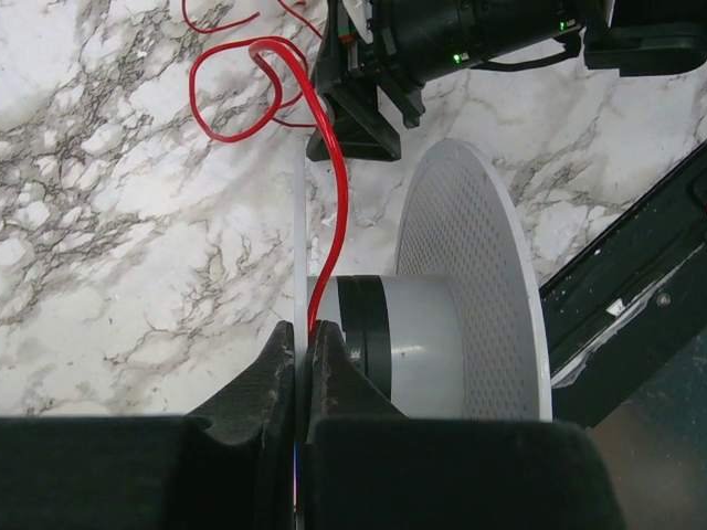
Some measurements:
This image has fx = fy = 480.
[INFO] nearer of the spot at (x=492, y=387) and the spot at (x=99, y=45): the spot at (x=492, y=387)
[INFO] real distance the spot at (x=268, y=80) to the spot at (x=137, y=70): 4.6 inches
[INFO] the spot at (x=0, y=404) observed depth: 16.7 inches
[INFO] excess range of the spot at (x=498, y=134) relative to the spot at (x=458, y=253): 10.3 inches
